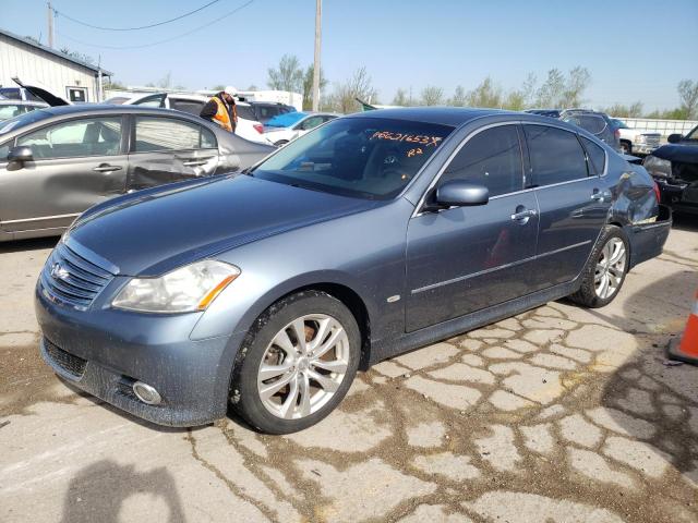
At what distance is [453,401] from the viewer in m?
3.27

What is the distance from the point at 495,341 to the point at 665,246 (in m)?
4.42

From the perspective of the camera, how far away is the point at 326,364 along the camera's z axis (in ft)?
9.53

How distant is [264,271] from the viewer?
257cm

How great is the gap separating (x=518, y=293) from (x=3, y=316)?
3.64 metres

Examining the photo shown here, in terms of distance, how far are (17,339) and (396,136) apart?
2.79 metres

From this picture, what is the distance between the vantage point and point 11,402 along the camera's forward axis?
303cm

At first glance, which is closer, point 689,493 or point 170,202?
point 689,493

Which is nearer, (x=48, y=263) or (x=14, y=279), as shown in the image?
(x=48, y=263)

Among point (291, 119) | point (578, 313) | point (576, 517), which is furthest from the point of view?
point (291, 119)

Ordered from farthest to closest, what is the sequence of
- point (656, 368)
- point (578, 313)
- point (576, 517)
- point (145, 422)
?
point (578, 313)
point (656, 368)
point (145, 422)
point (576, 517)

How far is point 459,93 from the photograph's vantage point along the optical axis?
157 feet

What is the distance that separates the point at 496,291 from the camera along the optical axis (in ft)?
12.2

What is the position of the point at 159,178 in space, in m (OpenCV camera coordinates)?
(-1.96, -0.86, 5.96)

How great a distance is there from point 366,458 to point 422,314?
0.92m

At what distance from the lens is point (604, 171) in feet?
15.1

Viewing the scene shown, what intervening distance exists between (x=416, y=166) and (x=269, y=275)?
1.25m

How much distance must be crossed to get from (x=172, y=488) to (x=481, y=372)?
2.01 meters

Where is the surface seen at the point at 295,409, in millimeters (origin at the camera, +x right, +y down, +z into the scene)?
(-264, 722, 2820)

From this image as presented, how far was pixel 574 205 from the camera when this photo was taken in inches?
164

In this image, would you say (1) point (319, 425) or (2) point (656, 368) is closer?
(1) point (319, 425)

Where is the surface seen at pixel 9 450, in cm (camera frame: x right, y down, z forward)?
(-155, 86, 263)

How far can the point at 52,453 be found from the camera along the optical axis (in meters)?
2.62
